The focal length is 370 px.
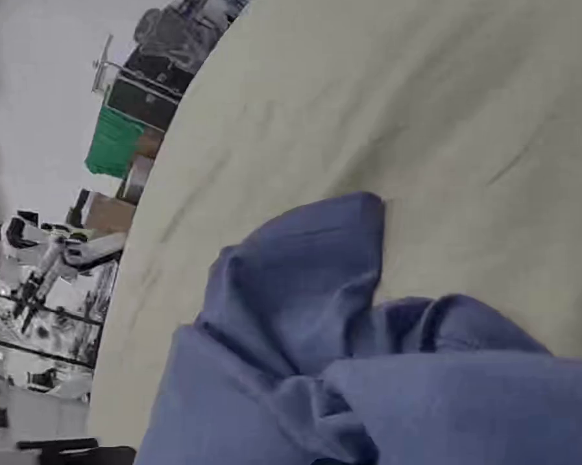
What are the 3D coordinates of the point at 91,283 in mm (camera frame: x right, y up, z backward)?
(-1955, -409, -3295)

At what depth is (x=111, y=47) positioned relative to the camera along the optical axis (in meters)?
6.42

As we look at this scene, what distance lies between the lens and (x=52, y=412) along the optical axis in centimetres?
157.6

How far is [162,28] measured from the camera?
10.760ft

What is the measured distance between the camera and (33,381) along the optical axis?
395.8 cm

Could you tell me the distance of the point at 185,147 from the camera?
736mm

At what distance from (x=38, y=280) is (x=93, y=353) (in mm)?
2458

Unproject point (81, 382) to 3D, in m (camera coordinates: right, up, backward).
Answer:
(-1.440, -0.915, -2.098)

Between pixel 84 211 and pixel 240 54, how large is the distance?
825.2cm

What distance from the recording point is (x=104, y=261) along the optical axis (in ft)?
8.46

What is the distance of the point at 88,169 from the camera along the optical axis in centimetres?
943.6

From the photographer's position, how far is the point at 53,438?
4.896ft

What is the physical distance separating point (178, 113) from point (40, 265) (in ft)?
5.06

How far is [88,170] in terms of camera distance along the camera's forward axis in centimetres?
948.0

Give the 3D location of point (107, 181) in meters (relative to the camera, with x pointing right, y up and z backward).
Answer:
(-5.166, 1.624, -9.769)
